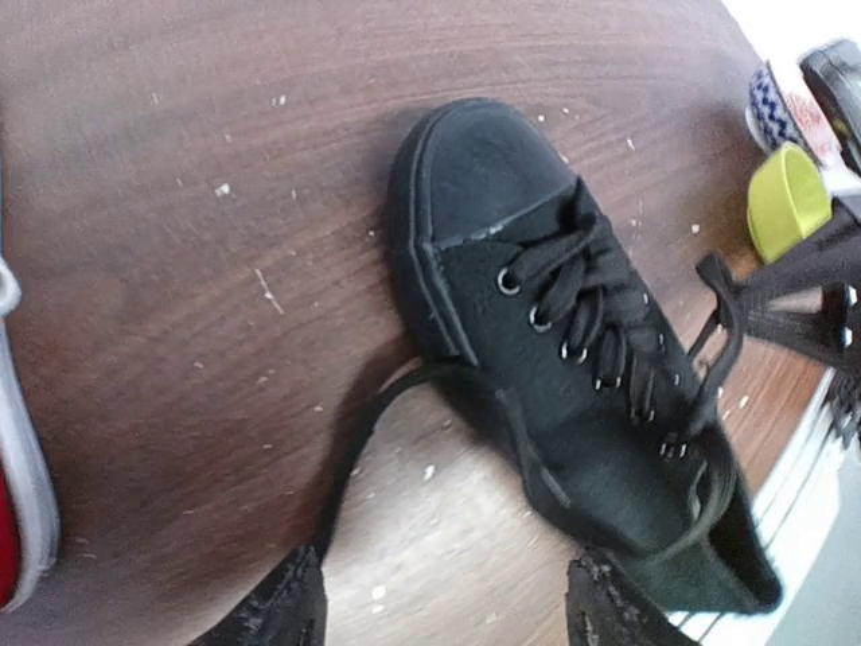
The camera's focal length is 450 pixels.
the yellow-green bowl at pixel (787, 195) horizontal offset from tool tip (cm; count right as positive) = 22.3
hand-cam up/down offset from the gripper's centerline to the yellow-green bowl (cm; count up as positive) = 7.7
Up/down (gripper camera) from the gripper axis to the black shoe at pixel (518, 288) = up
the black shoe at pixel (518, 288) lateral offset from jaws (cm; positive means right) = 2.3
